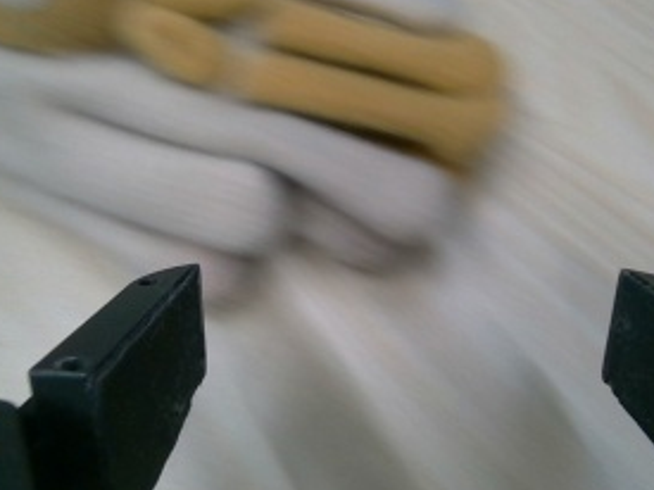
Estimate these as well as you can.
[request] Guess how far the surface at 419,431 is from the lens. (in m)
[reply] The depth is 0.12 meters.
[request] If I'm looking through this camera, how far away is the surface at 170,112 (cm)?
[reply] It's 13 centimeters away.
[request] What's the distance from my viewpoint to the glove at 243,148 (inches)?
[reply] That's 5 inches.
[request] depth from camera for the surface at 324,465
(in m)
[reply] Maybe 0.11 meters.
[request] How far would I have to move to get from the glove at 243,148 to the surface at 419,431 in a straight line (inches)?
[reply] About 3 inches, straight-line.
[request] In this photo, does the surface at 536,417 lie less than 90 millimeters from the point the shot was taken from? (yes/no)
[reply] no
